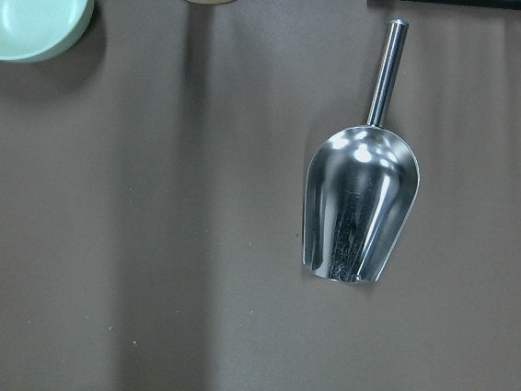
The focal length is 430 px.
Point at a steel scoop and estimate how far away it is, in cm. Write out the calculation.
Position in the image: (362, 202)
Edge pixels: (332, 136), (419, 173)
Size in the image = √((419 - 332)² + (173 - 136)²) = 95 px
Actual size ≈ 8.2 cm
Depth = focal length · actual size / size in the image = 430 · 8.2 / 95 = 37.1 cm
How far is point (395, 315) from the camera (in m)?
0.41
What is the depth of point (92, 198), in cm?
40.8
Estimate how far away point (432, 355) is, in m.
0.40
